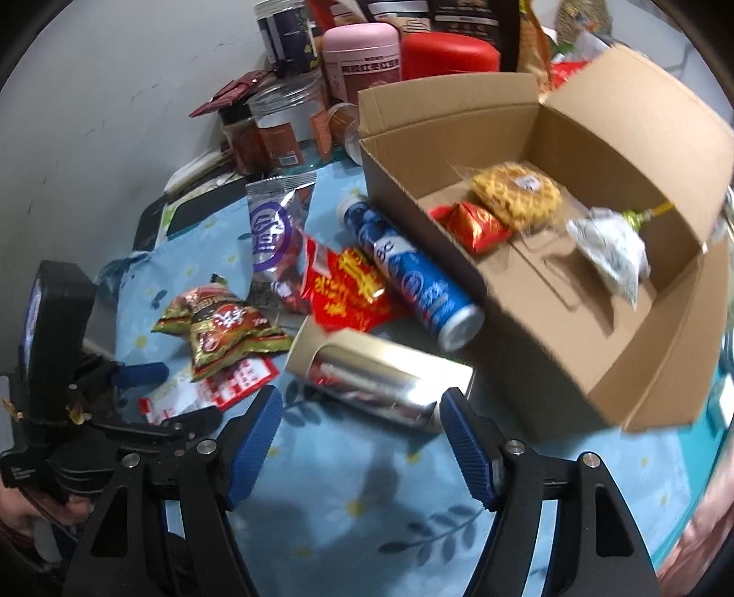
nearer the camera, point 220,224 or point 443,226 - point 443,226
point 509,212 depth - 20.2 centimeters
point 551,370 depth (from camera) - 10.0 centimeters
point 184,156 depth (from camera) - 35.6 centimeters
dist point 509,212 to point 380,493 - 23.2 centimeters
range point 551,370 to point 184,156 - 54.4 centimeters
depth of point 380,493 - 15.1 centimeters
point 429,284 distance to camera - 14.0 centimeters
